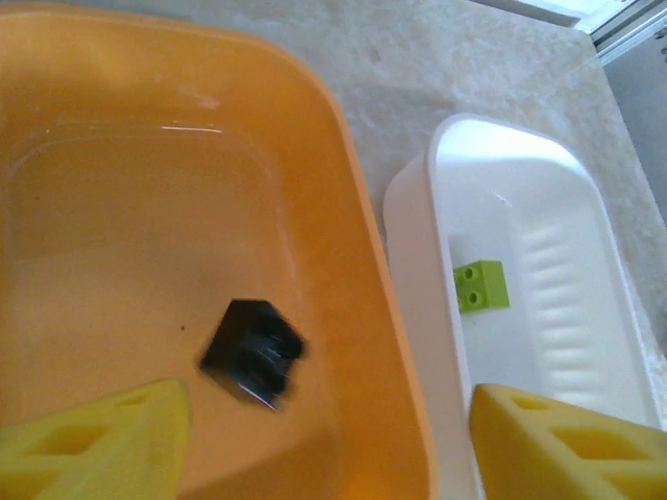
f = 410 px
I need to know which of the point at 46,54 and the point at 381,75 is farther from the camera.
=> The point at 381,75.
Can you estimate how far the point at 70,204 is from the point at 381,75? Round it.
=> About 9 inches.
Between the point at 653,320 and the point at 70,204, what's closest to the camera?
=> The point at 70,204.
